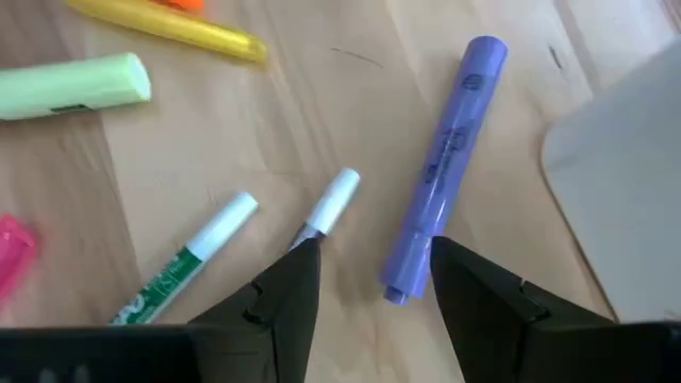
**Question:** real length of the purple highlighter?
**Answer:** 0.124 m.

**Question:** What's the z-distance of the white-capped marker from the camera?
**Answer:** 0.142 m.

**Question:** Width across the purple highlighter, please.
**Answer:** 0.017 m.

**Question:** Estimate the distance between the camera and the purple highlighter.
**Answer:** 0.143 m.

